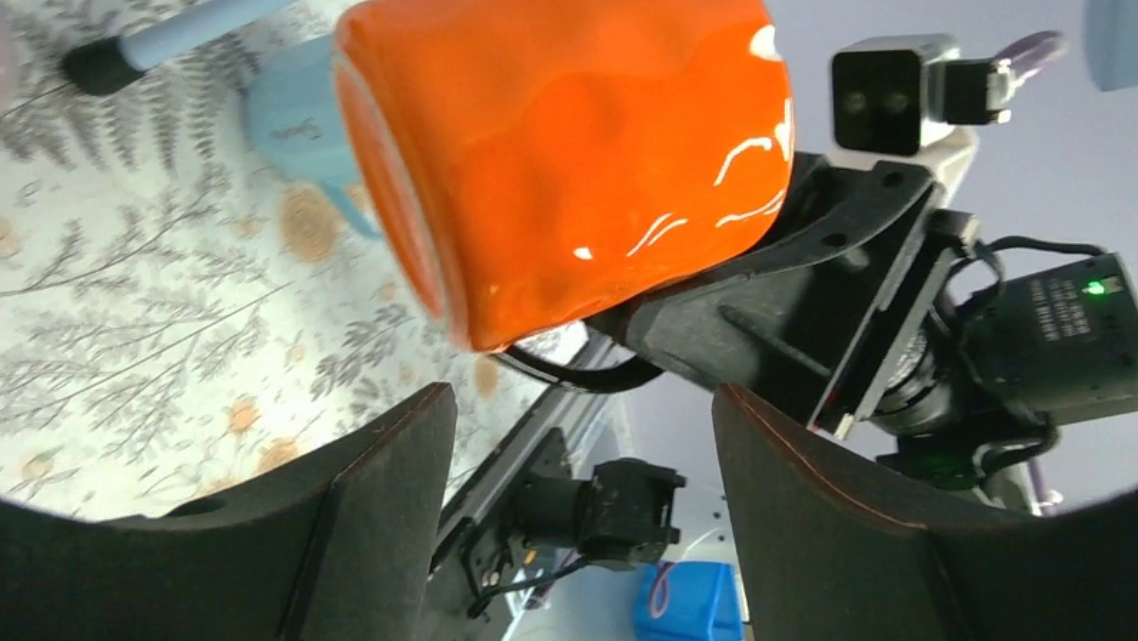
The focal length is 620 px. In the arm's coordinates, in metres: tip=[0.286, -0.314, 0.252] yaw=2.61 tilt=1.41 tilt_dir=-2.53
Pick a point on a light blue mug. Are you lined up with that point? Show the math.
Light blue mug: pixel (292, 113)
Going straight down, the gripper lands at: (18, 413)
Offset right in the image ≈ 0.063 m
Offset up in the image ≈ 0.154 m
Image right, in the arm's axes = (cos(yaw), sin(yaw)) = (cos(2.61), sin(2.61)) = (-0.862, 0.507)
Image up, in the arm's axes = (-sin(yaw), cos(yaw)) = (-0.507, -0.862)
Move = offset right × image right + offset up × image up = 0.063 × (-0.862, 0.507) + 0.154 × (-0.507, -0.862) = (-0.132, -0.101) m
Goal = tip + move = (0.286, -0.314) + (-0.132, -0.101) = (0.154, -0.415) m
Length of the move = √((-0.132)² + (-0.101)²) = 0.166 m
Lined up (within 0.02 m)? 0.166 ≥ 0.02, so no
